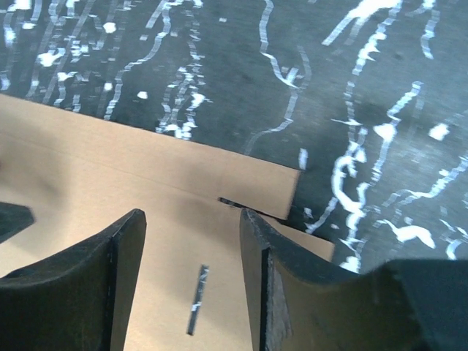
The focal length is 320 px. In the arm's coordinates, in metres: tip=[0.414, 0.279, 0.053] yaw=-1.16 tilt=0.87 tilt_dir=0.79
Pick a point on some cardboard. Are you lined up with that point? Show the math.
Cardboard: pixel (189, 213)
Spot straight below the gripper: (217, 204)
Gap right in the image ≈ -0.018 m
Gap up in the image ≈ -0.006 m
Image right, in the arm's axes = (cos(yaw), sin(yaw)) = (cos(-1.16), sin(-1.16)) = (0.399, -0.917)
Image up, in the arm's axes = (-sin(yaw), cos(yaw)) = (0.917, 0.399)
Move = gap right × image right + gap up × image up = -0.018 × (0.399, -0.917) + (-0.006) × (0.917, 0.399) = (-0.013, 0.014) m
Target = tip + move = (0.414, 0.279) + (-0.013, 0.014) = (0.401, 0.293) m
Distance to move = √((-0.013)² + 0.014²) = 0.019 m
Lined up (within 0.02 m)? 0.019 < 0.02, so yes
